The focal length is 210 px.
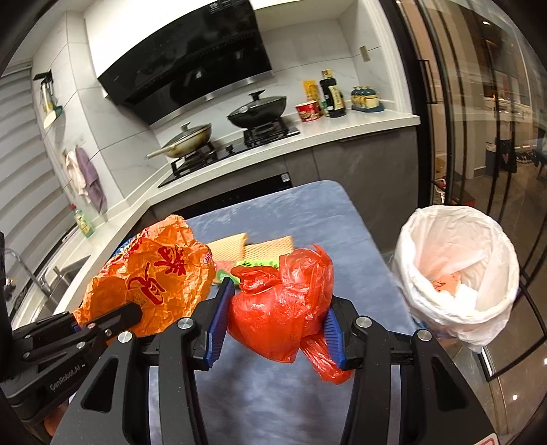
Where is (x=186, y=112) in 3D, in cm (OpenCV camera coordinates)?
(-58.6, -77.5, 116.3)

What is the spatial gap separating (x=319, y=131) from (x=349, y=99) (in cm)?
62.9

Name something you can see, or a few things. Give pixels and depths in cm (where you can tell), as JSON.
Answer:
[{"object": "white bag", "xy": [458, 267]}, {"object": "crumpled red plastic bag", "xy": [284, 305], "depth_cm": 8.4}]

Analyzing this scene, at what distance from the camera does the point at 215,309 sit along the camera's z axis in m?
0.089

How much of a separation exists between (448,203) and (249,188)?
35.34 inches

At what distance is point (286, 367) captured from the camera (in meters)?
0.216

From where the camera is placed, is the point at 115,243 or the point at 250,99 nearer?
the point at 115,243

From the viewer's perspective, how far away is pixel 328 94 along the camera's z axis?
900mm

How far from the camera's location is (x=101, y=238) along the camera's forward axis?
0.712m

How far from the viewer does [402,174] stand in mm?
846

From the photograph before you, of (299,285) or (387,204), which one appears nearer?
(299,285)

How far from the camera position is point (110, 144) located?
0.804 meters

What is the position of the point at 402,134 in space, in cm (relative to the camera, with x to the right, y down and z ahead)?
(55.5, -41.3, 73.8)

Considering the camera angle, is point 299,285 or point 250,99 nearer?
point 299,285

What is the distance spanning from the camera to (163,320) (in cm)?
14.9

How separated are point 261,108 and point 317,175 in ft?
1.309

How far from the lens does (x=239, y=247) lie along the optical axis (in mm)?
385

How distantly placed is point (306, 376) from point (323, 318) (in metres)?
0.172
